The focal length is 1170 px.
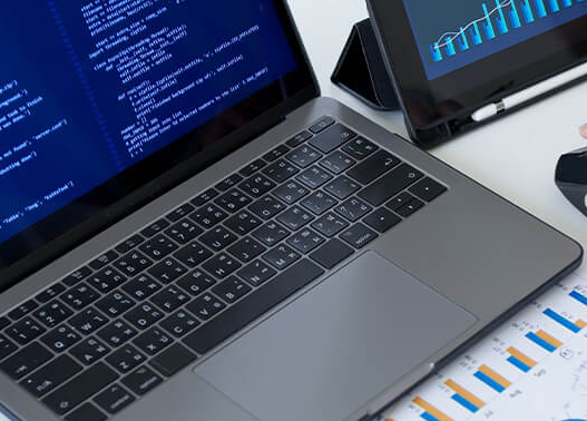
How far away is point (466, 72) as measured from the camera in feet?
3.15

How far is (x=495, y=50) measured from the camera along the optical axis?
97cm

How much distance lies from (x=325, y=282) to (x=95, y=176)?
19cm

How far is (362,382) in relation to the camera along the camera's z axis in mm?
764

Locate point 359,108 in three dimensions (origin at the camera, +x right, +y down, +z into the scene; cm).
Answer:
(6, -9, 102)

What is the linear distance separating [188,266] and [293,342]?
0.35ft

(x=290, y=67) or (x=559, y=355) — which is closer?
(x=559, y=355)

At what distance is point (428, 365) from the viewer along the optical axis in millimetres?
773

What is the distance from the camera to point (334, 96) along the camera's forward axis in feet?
3.40

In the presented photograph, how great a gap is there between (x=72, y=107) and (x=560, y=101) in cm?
42

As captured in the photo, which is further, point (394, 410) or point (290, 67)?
point (290, 67)

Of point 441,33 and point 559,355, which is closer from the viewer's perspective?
point 559,355

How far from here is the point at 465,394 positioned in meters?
0.78

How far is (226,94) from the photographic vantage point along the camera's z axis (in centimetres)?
94

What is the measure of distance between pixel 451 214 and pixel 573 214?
0.34ft

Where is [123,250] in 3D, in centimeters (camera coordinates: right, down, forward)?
(-13, 3, 87)

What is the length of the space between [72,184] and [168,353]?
161mm

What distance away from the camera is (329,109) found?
3.19 ft

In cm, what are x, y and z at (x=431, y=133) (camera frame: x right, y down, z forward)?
(11, -6, 97)

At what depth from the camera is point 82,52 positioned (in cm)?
87

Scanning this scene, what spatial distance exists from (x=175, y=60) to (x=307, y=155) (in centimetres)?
13
